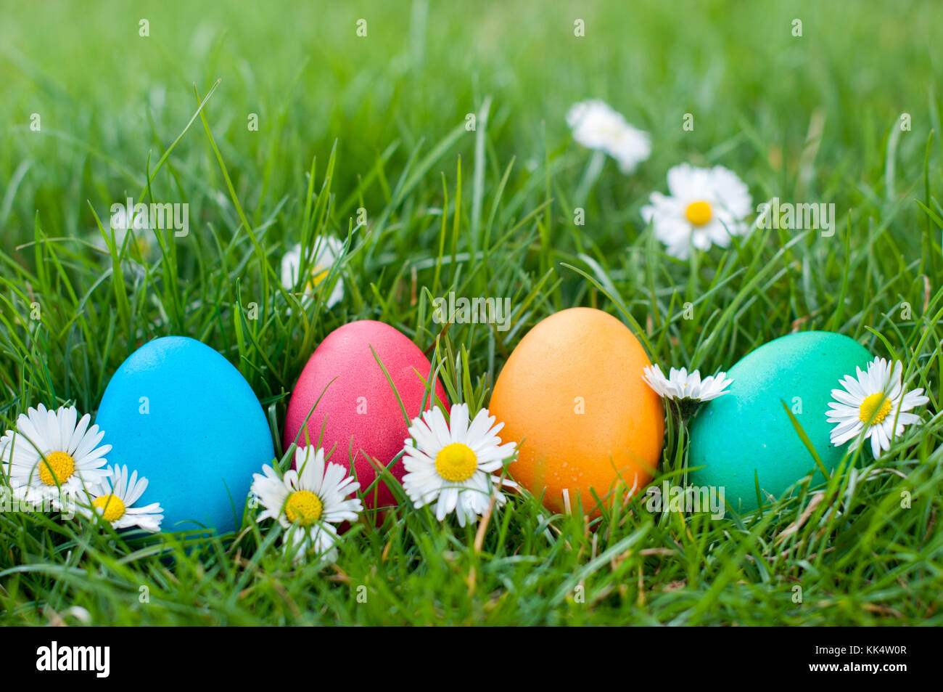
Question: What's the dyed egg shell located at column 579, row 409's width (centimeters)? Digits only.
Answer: 4

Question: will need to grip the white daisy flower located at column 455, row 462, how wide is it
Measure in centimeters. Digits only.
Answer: 3

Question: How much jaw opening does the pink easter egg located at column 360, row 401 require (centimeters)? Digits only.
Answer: 4

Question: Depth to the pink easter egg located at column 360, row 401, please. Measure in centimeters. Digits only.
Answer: 25

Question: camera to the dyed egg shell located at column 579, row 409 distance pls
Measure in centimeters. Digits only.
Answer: 24

